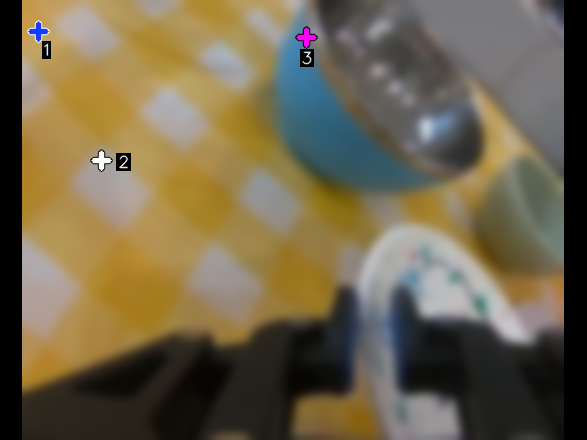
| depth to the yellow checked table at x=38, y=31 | 210 millimeters |
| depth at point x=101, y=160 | 209 millimeters |
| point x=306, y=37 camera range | 227 millimeters |
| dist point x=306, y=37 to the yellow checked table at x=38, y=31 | 132 millimeters |
